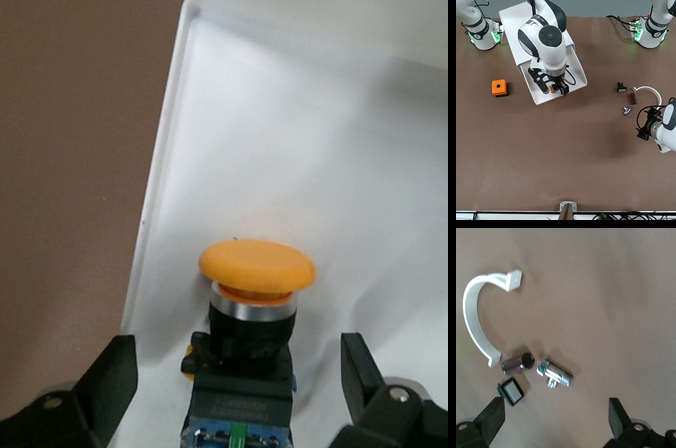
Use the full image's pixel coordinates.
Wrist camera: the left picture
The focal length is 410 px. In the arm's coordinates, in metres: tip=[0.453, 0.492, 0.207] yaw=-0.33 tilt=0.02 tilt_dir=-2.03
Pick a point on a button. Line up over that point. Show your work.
Button: pixel (254, 314)
Spot straight below the gripper: (239, 345)
Gap right in the picture ≈ 0.007 m
Gap up in the picture ≈ 0.025 m
Picture right, in the arm's axes = (cos(yaw), sin(yaw)) = (cos(-0.33), sin(-0.33)) = (0.946, -0.324)
Picture up, in the arm's axes = (-sin(yaw), cos(yaw)) = (0.324, 0.946)
Move = gap right × picture right + gap up × picture up = 0.007 × (0.946, -0.324) + 0.025 × (0.324, 0.946) = (0.015, 0.021) m
Goal = tip + move = (0.453, 0.492) + (0.015, 0.021) = (0.468, 0.513) m
Distance to move = √(0.015² + 0.021²) = 0.026 m
Lined up already (within 0.02 m)? 0.026 ≥ 0.02, so no
